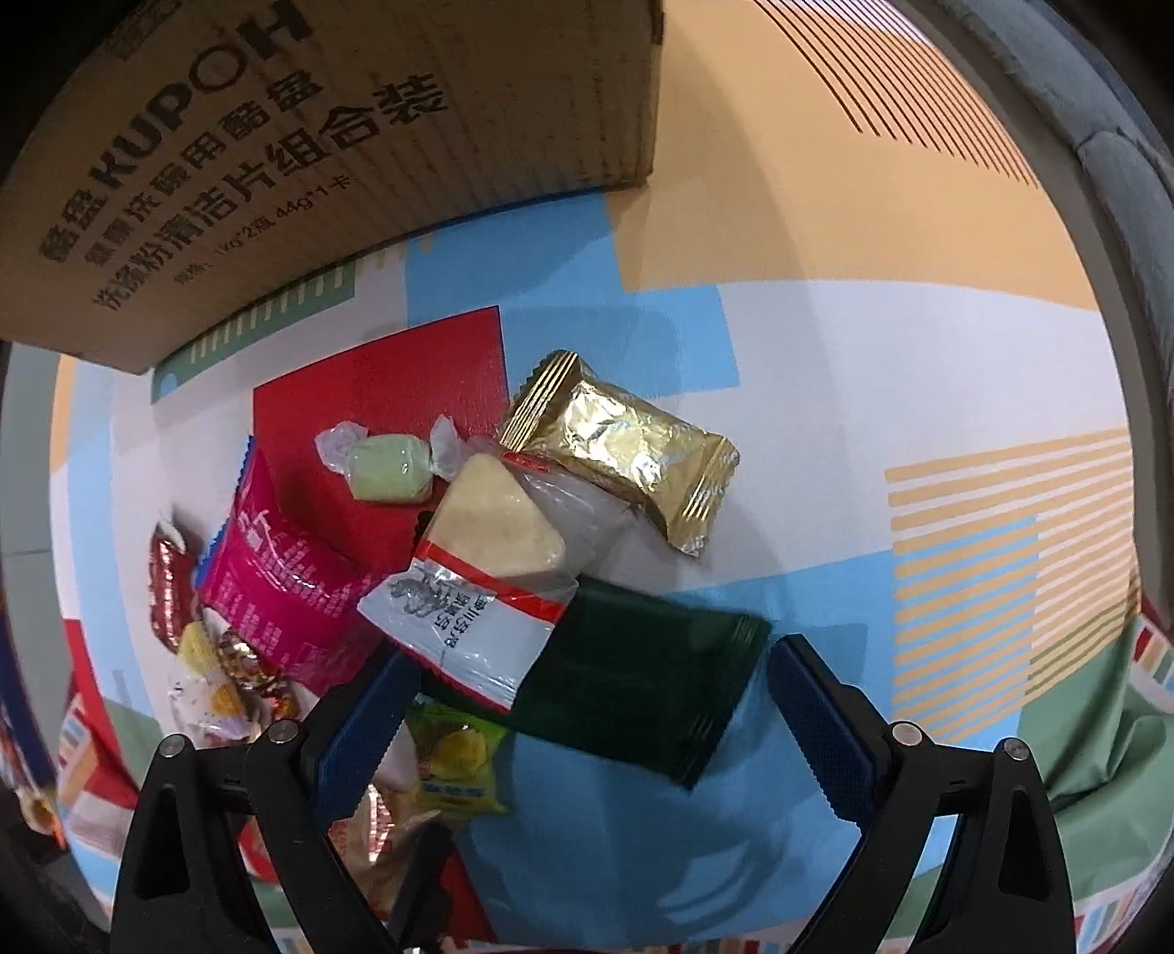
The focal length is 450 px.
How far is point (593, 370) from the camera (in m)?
0.103
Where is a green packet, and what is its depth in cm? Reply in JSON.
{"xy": [637, 677], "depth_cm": 10.4}
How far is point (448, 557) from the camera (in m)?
0.093
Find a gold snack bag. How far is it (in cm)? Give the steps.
Location: (572, 419)
Endpoints: (521, 390), (719, 503)
Apparent size = √((719 - 521)² + (503 - 390)²) = 228 px
Actual size ≈ 5.1 cm
Depth = focal length · actual size / apparent size = 450 · 5.1 / 228 = 10.1 cm
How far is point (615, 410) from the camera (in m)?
0.097
